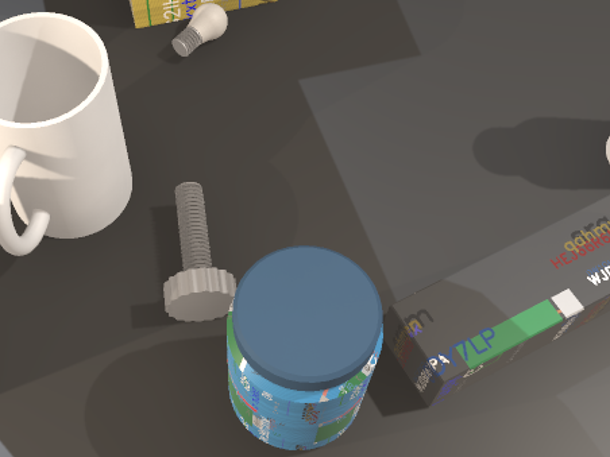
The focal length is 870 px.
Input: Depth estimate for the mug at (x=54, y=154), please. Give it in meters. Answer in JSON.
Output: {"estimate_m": 0.415}
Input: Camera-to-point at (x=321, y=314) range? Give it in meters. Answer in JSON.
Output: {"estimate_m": 0.365}
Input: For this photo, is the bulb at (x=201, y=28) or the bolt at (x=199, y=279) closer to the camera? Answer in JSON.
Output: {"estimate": "bolt"}
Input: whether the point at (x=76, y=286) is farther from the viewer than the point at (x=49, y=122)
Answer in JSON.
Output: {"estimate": true}
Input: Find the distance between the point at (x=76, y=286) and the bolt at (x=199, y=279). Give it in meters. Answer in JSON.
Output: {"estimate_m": 0.081}
